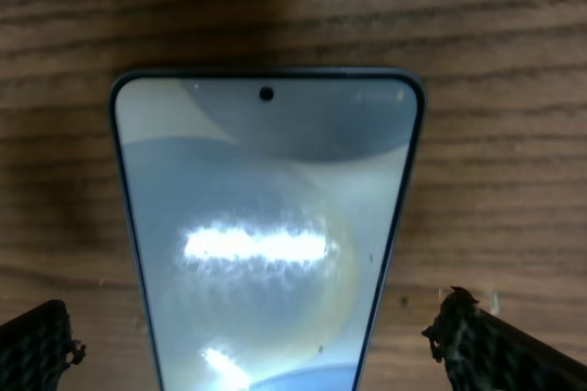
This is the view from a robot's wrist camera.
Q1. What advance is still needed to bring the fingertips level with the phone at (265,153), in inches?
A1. For the fingertips to be even with the phone at (265,153), the arm must advance 0.6in.

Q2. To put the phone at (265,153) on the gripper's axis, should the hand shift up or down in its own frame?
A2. In the gripper frame, pointing straight at the phone at (265,153) requires the gripper to move up.

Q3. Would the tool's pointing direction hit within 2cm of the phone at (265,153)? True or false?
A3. false

